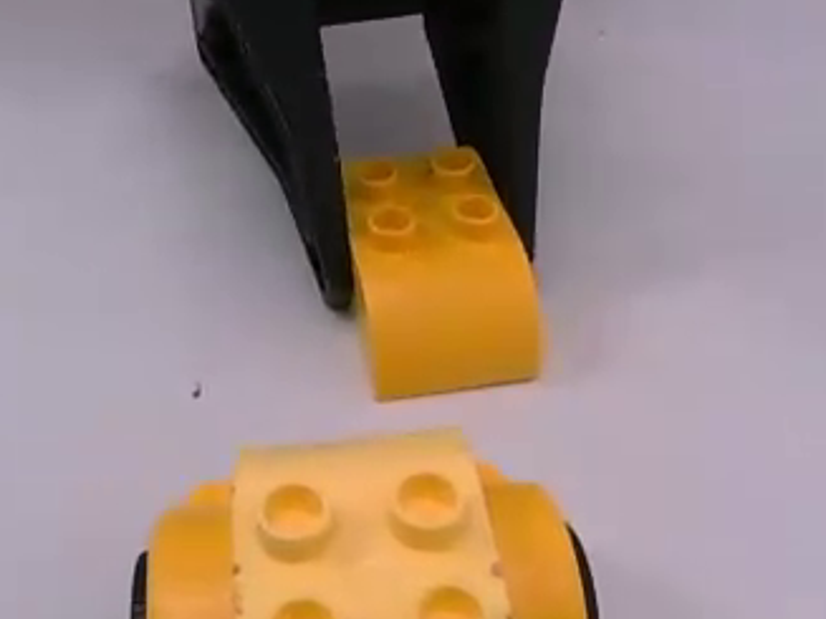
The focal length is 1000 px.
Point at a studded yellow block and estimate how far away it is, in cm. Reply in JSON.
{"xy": [448, 312], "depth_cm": 18.3}
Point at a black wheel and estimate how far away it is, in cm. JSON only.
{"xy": [140, 569], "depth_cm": 13.2}
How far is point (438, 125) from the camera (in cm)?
25.0
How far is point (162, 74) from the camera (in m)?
0.271
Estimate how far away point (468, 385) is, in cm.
18.9
